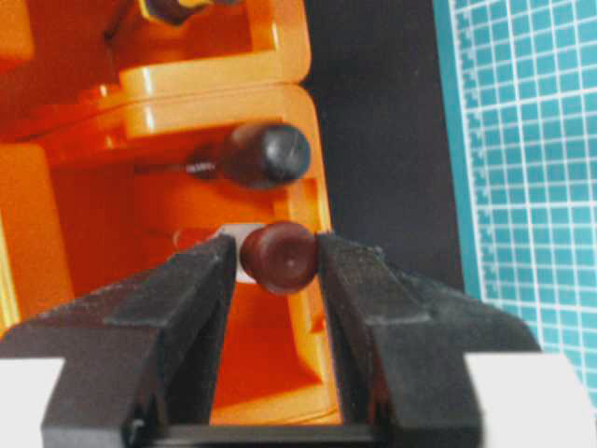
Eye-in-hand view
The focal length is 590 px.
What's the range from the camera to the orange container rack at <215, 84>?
around 17.7 centimetres
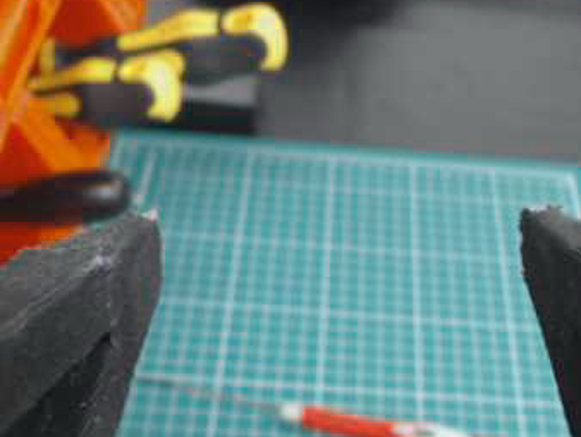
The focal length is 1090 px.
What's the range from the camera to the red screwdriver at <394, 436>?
around 51.0 centimetres
